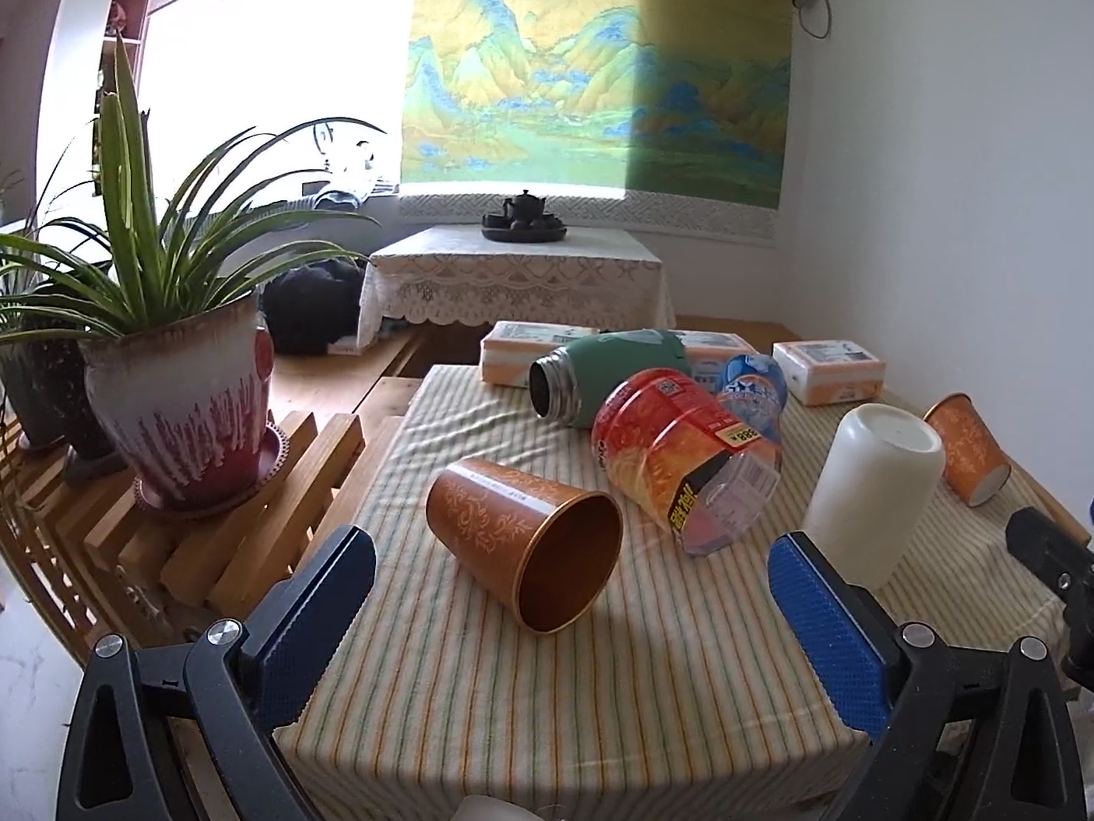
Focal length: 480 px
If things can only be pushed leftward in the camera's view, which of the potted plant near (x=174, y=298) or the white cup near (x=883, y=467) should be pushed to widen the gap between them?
the potted plant

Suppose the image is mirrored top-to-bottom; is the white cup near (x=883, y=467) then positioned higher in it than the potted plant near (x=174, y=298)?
yes

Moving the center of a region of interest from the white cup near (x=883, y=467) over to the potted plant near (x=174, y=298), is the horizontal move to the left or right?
left

